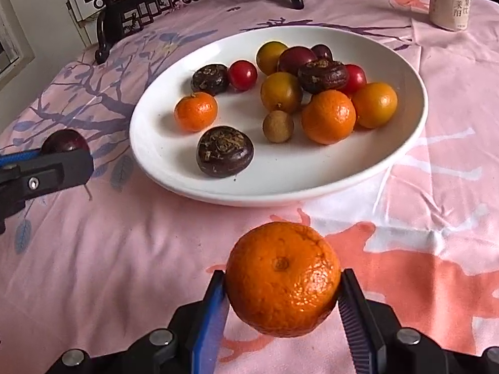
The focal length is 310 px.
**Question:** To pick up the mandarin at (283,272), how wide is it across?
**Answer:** ~4.1 cm

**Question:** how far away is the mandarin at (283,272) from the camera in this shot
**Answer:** ~10.4 cm

